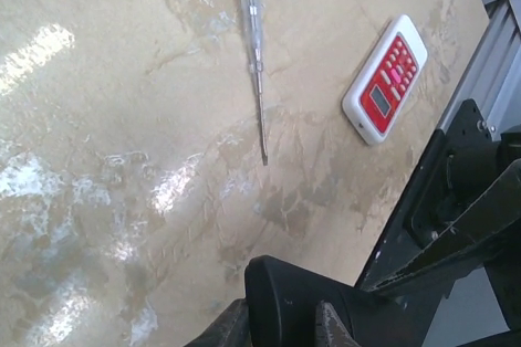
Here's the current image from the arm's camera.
how much left or right till im lined up with the screwdriver
In centimetres, please. Use a full sentence.
Answer:
Lining my fingers up with the screwdriver takes a sideways move of 3.0 centimeters to the left.
Estimate the distance between the camera and the screwdriver. In centimetres, please. Use a full sentence.
Answer:
The range from the camera to the screwdriver is 30.7 centimeters.
